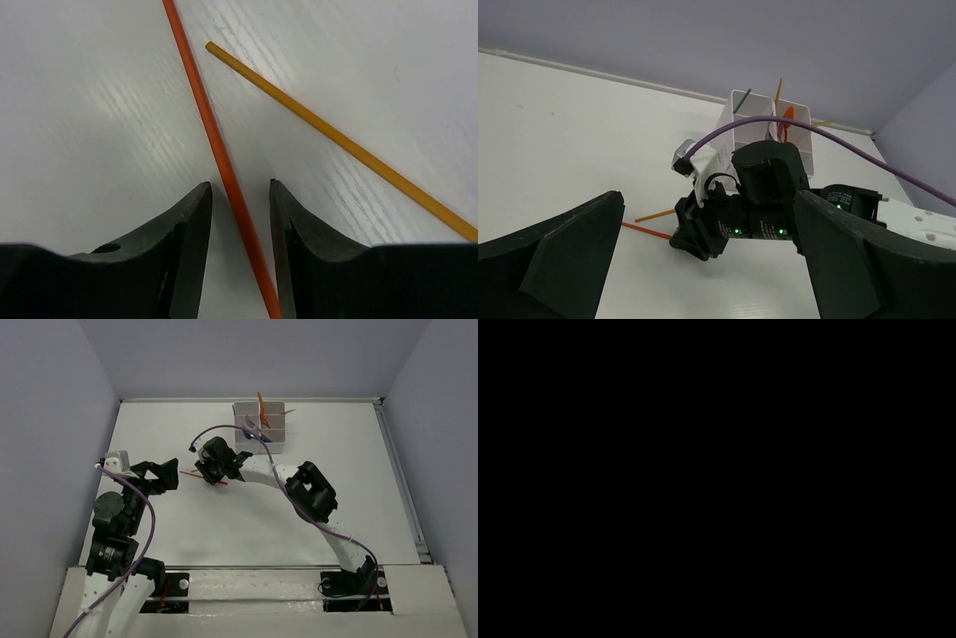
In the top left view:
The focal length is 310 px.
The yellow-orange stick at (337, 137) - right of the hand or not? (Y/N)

Y

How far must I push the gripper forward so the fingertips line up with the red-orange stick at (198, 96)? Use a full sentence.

Ignoring sideways offset, the red-orange stick at (198, 96) is ahead of the fingertips along the approach axis by 3 centimeters.

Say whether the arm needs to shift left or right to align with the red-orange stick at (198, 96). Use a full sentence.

The lateral correction needed for the red-orange stick at (198, 96) is to the left.

